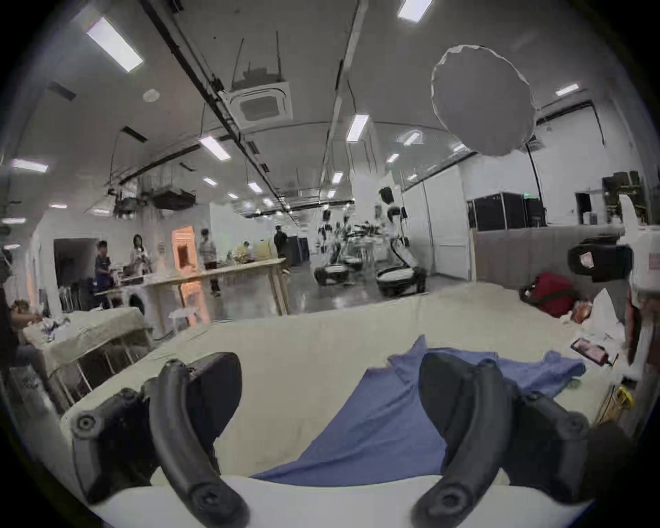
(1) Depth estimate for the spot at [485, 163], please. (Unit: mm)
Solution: Roughly 5134 mm
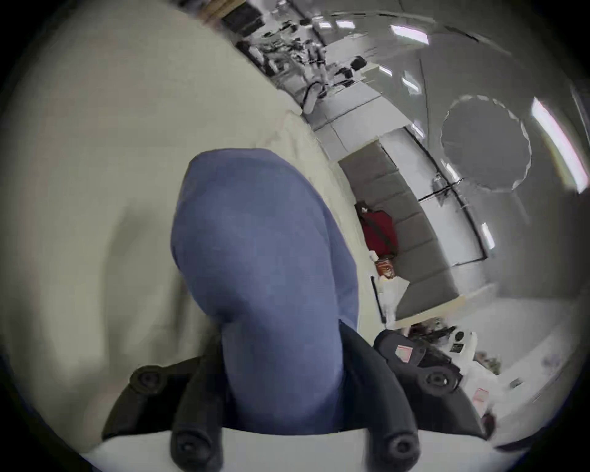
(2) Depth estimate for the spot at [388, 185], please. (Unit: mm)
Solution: Roughly 922 mm
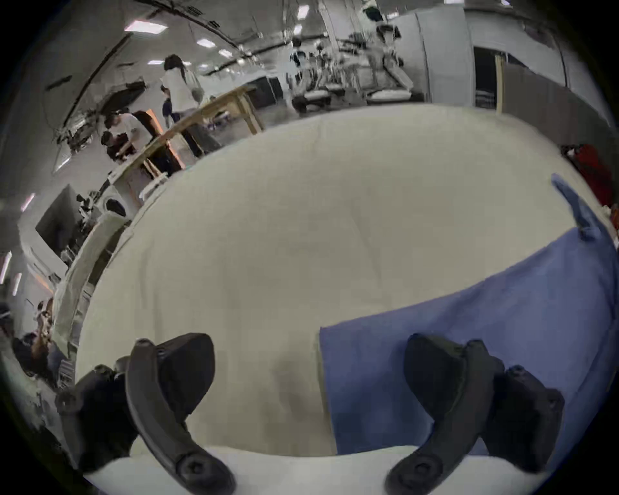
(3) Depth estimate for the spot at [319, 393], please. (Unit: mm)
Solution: Roughly 99 mm
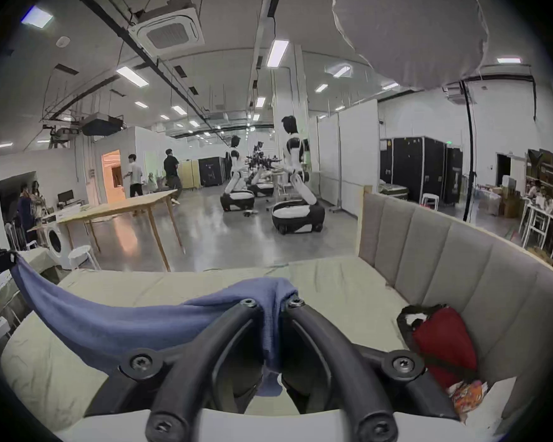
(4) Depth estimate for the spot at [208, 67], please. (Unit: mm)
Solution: Roughly 4716 mm
